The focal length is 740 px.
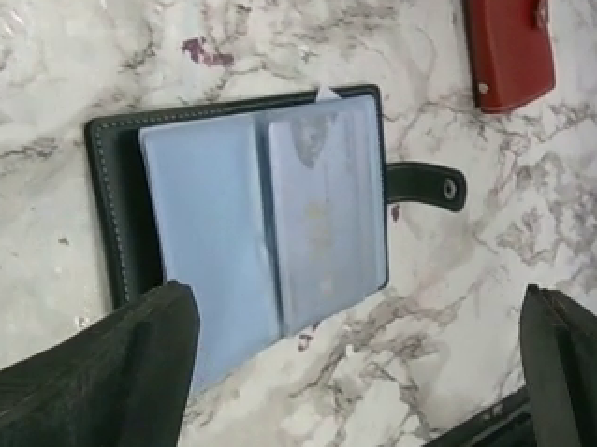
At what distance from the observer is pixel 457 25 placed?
418 mm

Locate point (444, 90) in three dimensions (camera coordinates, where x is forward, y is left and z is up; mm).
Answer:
(413, -84, 76)

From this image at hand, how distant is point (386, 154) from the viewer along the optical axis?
1.236 ft

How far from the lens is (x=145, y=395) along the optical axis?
0.125 metres

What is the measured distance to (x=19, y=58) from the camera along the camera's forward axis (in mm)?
232

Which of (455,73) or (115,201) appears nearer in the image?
(115,201)

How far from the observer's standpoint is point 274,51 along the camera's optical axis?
31.1 centimetres

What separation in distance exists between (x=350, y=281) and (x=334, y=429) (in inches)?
3.03

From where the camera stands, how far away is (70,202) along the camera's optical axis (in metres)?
0.249

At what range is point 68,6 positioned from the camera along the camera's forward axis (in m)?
0.241

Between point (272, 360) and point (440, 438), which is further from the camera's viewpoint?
point (440, 438)

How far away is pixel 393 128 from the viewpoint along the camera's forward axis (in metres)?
0.379

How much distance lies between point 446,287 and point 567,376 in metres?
0.322

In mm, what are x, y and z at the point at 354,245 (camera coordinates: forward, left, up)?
(342, -27, -10)

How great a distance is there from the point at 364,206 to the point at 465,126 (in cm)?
12.2

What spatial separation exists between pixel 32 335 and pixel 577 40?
18.55 inches

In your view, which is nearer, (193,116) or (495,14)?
(193,116)

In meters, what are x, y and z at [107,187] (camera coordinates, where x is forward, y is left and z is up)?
(0.252, 0.062, 0.012)

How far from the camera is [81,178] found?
0.822 ft

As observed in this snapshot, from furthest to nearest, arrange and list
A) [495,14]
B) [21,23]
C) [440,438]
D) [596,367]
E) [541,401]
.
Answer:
1. [440,438]
2. [495,14]
3. [21,23]
4. [541,401]
5. [596,367]

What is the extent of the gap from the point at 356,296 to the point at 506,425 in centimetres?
22.9

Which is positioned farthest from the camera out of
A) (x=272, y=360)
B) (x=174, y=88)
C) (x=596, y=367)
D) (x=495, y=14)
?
(x=495, y=14)

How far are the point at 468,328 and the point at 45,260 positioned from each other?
28.9 cm
